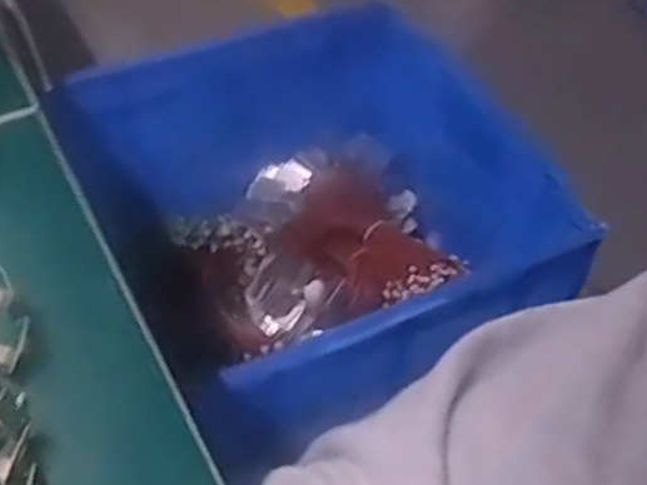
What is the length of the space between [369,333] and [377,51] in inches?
15.65

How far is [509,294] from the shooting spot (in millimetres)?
702

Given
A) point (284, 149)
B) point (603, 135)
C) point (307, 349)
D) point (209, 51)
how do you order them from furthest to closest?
point (603, 135)
point (284, 149)
point (209, 51)
point (307, 349)

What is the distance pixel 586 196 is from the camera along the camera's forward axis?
2183 millimetres

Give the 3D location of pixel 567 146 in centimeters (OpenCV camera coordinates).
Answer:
(64.2, -25.2, 219.9)

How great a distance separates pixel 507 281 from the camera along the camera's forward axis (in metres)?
0.696

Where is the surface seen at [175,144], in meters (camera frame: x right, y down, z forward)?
(-0.166, -0.111, 0.955)

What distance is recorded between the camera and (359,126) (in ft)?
3.333

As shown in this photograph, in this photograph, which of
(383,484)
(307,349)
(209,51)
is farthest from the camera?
(209,51)

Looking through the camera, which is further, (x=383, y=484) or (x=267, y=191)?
(x=267, y=191)

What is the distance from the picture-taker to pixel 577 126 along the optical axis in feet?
7.093

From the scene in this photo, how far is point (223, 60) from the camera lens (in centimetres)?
92.2

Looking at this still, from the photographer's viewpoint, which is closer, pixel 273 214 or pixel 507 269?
pixel 507 269

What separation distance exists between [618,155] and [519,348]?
191.9 centimetres

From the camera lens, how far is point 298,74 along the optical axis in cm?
96.1

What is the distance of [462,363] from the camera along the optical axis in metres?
0.277

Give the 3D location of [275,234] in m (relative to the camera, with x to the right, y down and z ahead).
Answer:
(-0.054, -0.009, 0.968)

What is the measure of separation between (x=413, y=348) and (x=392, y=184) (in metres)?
0.385

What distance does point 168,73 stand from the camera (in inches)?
35.63

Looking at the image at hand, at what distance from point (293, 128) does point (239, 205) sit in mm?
113

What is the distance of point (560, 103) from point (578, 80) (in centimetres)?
12.5

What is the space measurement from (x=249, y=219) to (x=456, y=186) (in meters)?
0.245

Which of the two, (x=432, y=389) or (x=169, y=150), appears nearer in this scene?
(x=432, y=389)
